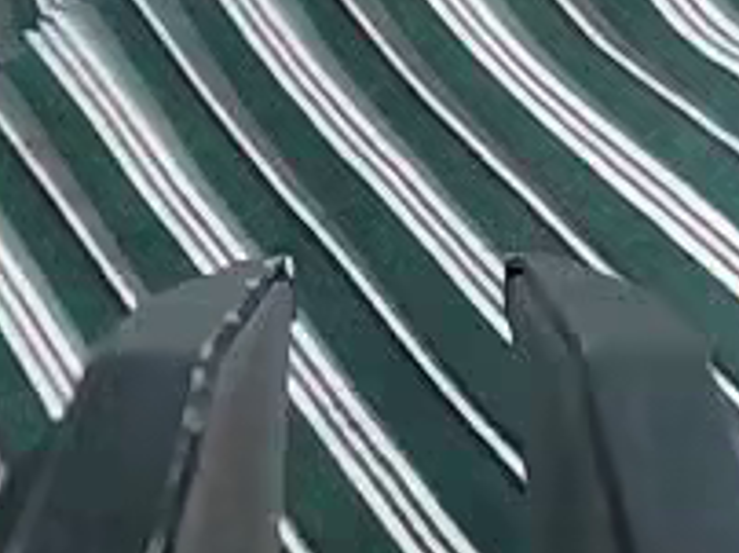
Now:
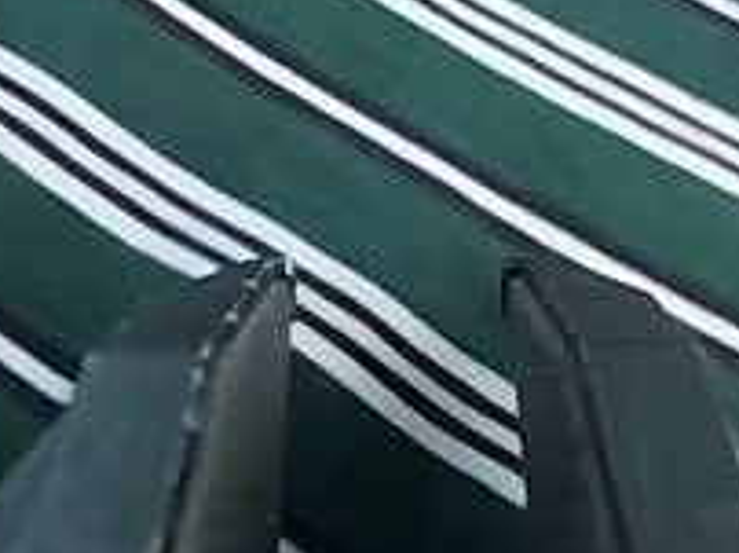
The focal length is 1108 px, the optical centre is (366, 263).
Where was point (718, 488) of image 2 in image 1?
on the gripper
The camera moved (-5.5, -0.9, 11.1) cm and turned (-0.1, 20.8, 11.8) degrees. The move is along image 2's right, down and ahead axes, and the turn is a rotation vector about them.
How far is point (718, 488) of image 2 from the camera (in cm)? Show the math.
In image 1: it moves with the camera, so can't triangulate
Estimated depth: about 6.5 cm
